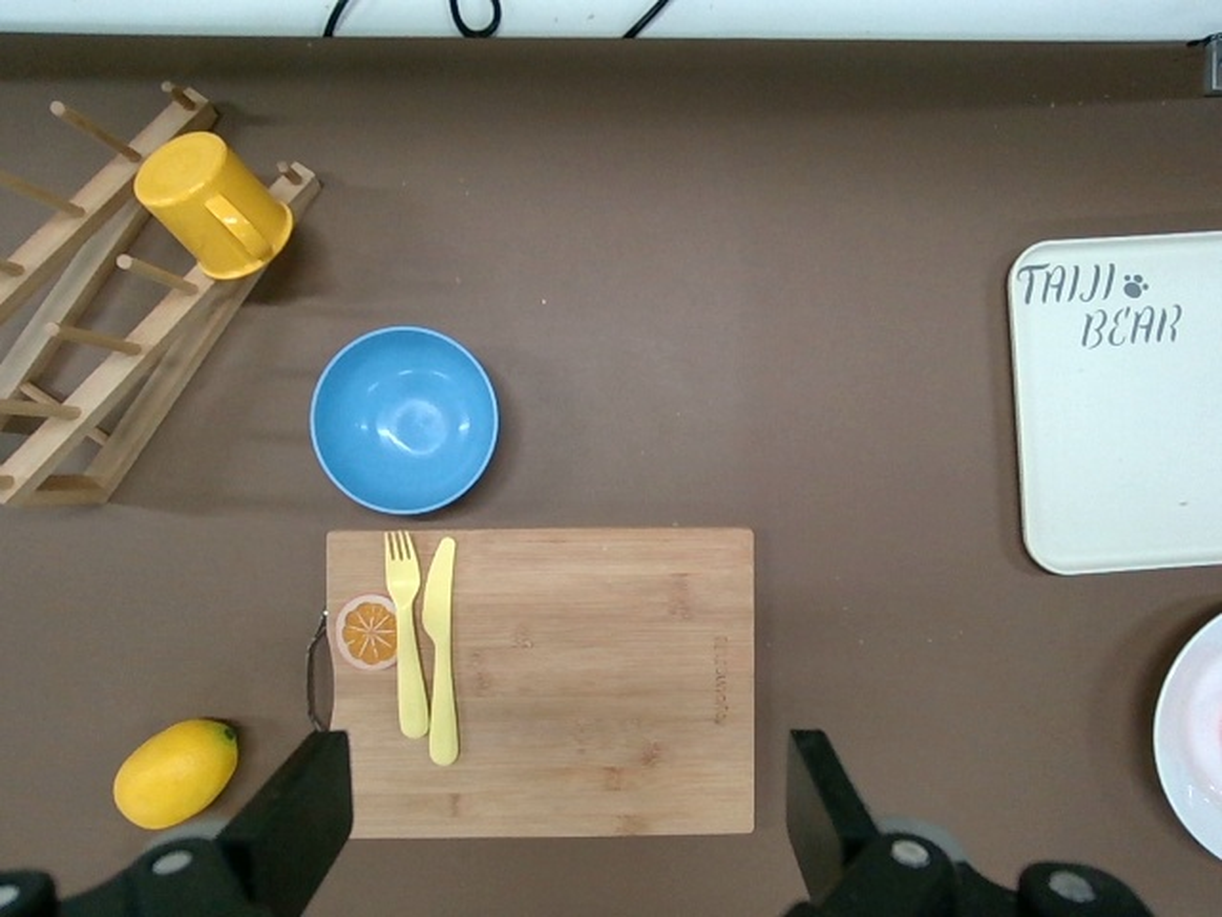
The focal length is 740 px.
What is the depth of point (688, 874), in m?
0.582
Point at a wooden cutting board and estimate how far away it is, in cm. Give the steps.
Location: (604, 640)
Endpoints: (335, 683), (753, 683)
Size in pixels = 753 - 335 = 418 px
Physical size ≈ 32.2 cm
Distance = focal length · physical size / size in pixels = 740 · 32.2 / 418 = 57.0 cm
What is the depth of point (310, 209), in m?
0.583
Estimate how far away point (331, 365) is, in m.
0.529
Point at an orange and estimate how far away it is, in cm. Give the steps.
Location: (367, 635)
Endpoints: (365, 595), (365, 669)
Size in pixels = 669 - 595 = 74 px
Physical size ≈ 5.7 cm
Distance = focal length · physical size / size in pixels = 740 · 5.7 / 74 = 57.0 cm
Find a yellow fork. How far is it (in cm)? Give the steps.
Location: (401, 554)
Endpoints: (400, 531), (413, 735)
Size in pixels = √((413 - 400)² + (735 - 531)²) = 204 px
Physical size ≈ 15.6 cm
Distance = focal length · physical size / size in pixels = 740 · 15.6 / 204 = 56.6 cm
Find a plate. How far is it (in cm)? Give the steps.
Location: (405, 419)
Endpoints: (312, 420), (497, 420)
Size in pixels = 497 - 312 = 185 px
Physical size ≈ 13.3 cm
Distance = focal length · physical size / size in pixels = 740 · 13.3 / 185 = 53.2 cm
